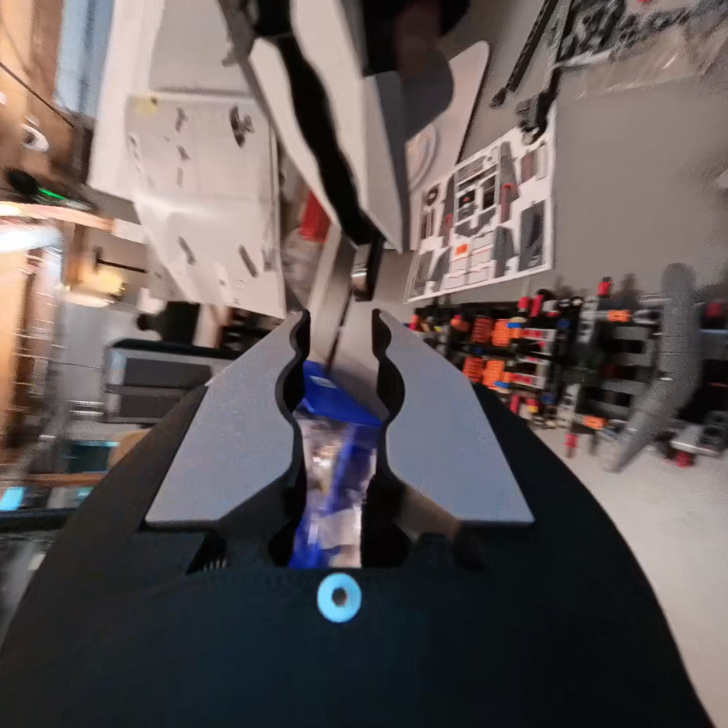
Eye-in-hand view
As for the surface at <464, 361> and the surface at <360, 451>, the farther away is the surface at <360, 451>.
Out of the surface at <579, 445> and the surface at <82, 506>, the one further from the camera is the surface at <579, 445>.
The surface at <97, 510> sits six centimetres from the camera.
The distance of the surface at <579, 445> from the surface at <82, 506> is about twenty-seven centimetres.
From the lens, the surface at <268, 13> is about thirteen centimetres away.
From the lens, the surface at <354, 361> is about fifty-three centimetres away.
